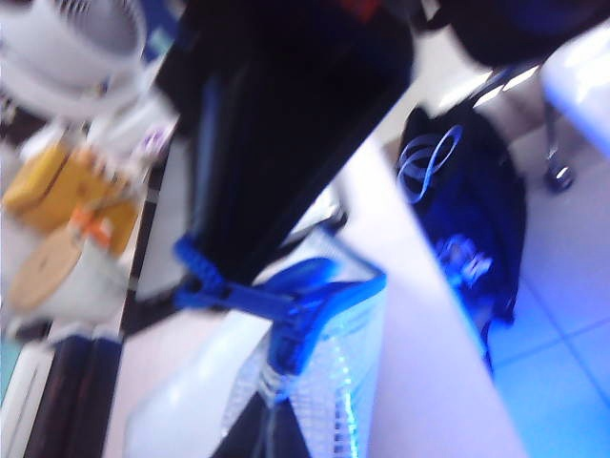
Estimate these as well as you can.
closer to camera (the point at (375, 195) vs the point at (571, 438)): The point at (375, 195)
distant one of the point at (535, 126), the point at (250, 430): The point at (535, 126)
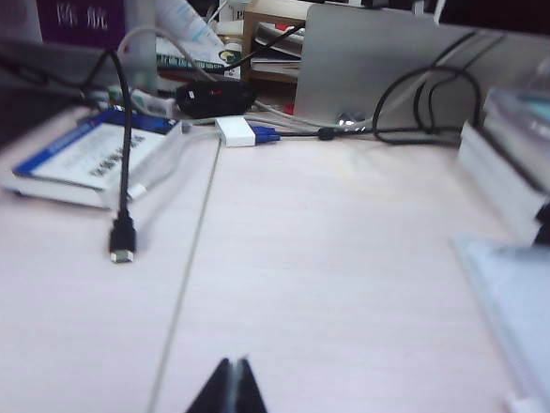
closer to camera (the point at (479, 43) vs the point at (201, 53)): The point at (479, 43)
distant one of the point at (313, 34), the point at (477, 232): The point at (313, 34)
